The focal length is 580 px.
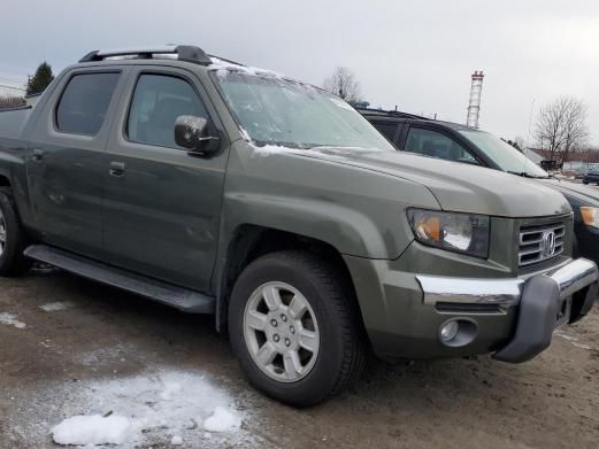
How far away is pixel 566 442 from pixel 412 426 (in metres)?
0.79

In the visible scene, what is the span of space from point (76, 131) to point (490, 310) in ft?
10.3

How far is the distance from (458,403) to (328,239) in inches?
53.5

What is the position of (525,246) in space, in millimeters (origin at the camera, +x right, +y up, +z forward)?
(1146, -111, 3011)

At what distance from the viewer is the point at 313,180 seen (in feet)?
9.83

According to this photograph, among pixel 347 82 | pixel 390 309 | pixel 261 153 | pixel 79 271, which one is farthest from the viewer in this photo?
pixel 347 82

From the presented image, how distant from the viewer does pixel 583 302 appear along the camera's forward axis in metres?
3.41

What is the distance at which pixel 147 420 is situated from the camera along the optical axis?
2837 mm

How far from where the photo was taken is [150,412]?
115 inches

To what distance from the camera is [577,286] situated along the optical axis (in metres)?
3.21

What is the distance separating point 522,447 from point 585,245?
3.47m

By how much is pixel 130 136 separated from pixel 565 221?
9.10ft

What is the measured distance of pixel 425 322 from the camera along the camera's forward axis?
8.81 feet

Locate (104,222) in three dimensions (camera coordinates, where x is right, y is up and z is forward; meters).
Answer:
(-1.33, 0.02, 3.93)

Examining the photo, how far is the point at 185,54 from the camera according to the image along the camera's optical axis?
3.82 metres

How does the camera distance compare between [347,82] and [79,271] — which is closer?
[79,271]

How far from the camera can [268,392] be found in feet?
10.3

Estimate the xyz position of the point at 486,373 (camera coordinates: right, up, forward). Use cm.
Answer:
(124, -99, 391)

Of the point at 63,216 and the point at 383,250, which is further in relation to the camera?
the point at 63,216

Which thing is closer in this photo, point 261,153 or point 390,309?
point 390,309

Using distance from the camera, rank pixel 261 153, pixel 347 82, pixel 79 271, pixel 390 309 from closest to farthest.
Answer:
pixel 390 309 < pixel 261 153 < pixel 79 271 < pixel 347 82

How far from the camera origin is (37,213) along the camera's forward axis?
4.52 metres

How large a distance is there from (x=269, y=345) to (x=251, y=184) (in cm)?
88
